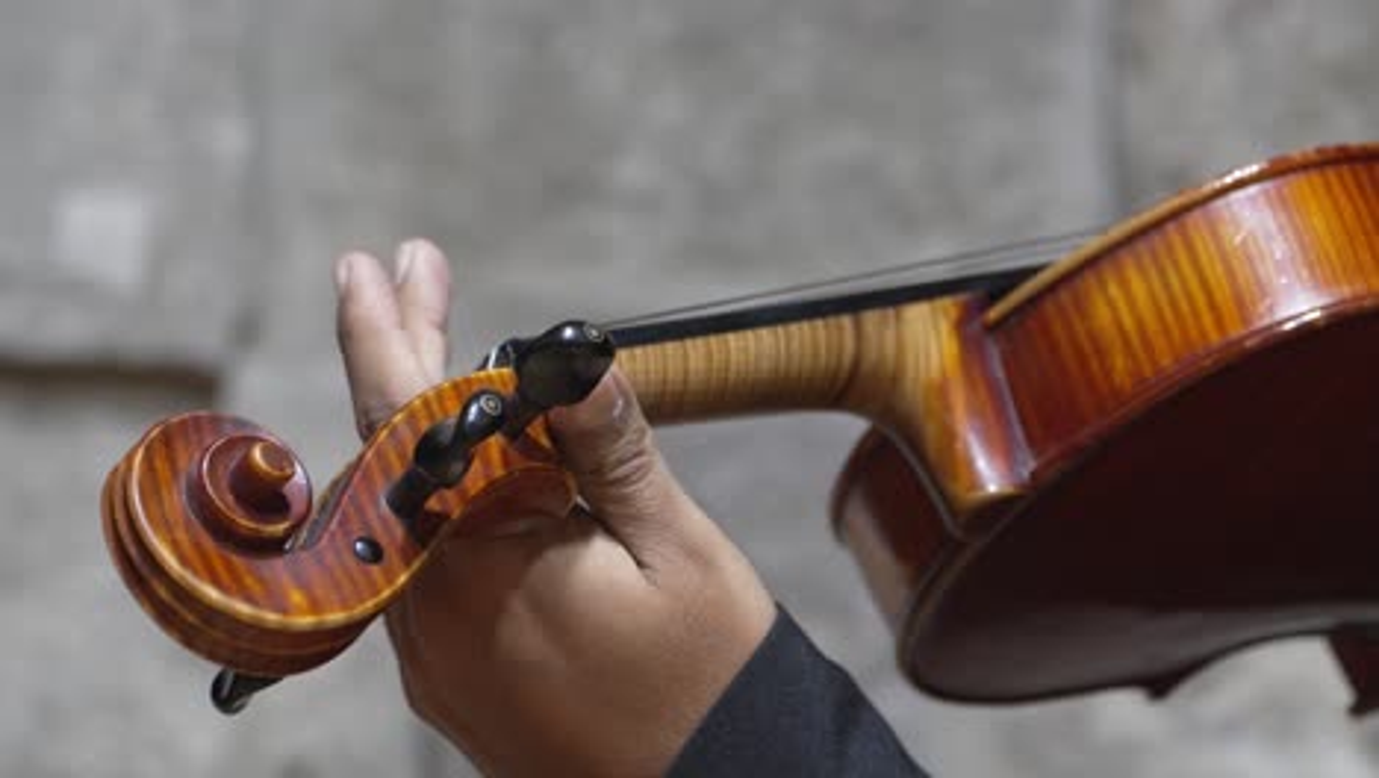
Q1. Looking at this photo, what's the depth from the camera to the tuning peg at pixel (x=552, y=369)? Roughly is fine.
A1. Approximately 0.81 m

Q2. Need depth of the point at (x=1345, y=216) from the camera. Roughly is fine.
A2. Approximately 1.05 m

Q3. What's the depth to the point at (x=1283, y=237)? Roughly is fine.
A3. Approximately 1.04 m

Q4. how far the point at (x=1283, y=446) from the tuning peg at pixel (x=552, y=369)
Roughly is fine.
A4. Approximately 0.37 m

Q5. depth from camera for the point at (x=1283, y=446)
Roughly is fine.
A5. Approximately 1.10 m

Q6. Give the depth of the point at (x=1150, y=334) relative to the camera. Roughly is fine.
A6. Approximately 1.04 m

